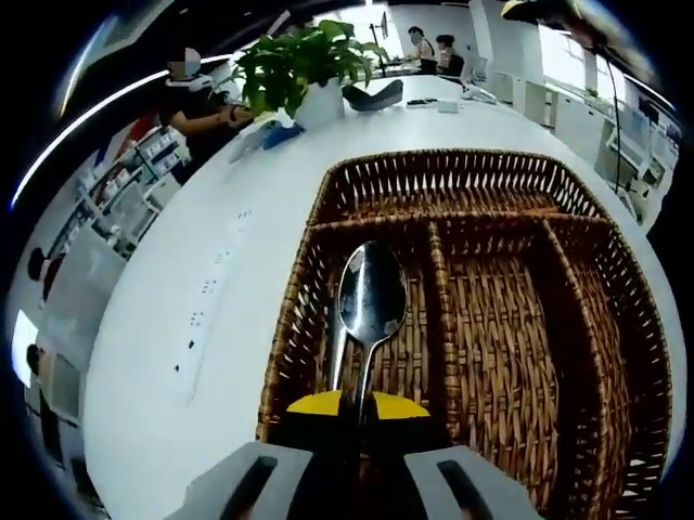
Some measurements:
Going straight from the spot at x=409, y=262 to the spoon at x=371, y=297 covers 48 mm.
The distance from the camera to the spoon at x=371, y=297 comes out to 134 mm.
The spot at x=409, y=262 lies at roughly 164 mm from the camera.
